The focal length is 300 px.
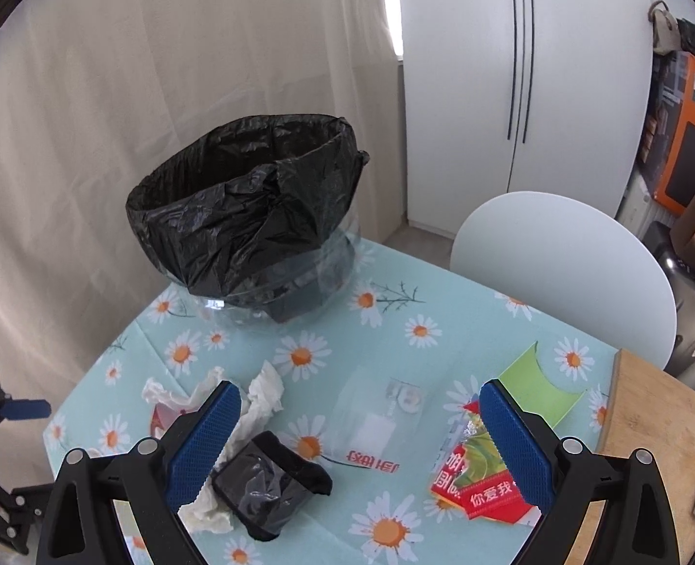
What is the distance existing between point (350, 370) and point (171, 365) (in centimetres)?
22.3

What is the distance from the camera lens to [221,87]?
529 mm

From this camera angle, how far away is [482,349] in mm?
281

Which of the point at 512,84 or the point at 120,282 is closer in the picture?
the point at 120,282

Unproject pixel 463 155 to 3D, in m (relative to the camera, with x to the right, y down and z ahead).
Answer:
(0.496, -0.554, 1.148)

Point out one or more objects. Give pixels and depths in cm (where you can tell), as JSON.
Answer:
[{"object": "clear plastic bag", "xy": [377, 414]}, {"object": "white chair", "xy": [561, 273], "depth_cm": 34.9}, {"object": "black pouch", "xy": [265, 487], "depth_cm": 17.2}, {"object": "red-and-green snack packet", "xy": [479, 482], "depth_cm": 17.2}, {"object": "black bag", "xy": [245, 210], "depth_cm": 19.0}, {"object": "wooden cutting board", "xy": [659, 444]}]

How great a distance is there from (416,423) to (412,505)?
7.6cm

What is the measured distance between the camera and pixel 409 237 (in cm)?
155.7

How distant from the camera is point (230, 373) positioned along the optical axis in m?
0.30

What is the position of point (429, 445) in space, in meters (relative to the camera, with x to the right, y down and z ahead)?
(0.070, 0.139, 0.224)

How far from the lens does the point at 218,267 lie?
20.6cm

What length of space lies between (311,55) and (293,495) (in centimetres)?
94.7

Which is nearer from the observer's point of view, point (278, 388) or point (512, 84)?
point (278, 388)

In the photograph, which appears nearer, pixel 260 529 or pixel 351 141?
pixel 260 529

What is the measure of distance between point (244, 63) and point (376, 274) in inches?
23.92

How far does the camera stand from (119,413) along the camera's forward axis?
0.27 m

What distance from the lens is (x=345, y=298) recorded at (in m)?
0.35

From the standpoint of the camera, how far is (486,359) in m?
0.27
